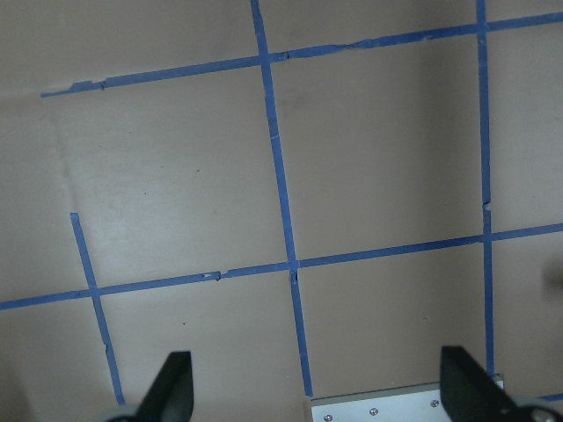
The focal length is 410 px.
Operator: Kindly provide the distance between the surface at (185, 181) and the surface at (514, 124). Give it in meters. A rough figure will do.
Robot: 0.38 metres
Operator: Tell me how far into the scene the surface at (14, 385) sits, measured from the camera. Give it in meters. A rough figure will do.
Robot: 0.53 metres
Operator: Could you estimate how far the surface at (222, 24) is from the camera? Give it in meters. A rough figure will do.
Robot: 0.43 metres
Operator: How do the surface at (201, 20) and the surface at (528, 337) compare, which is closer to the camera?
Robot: the surface at (201, 20)
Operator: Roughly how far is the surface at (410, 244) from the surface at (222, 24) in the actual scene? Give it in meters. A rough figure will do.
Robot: 0.33 metres
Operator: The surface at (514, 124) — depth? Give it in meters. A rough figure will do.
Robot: 0.46 metres
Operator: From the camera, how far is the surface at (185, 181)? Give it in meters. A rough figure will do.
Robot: 0.47 metres
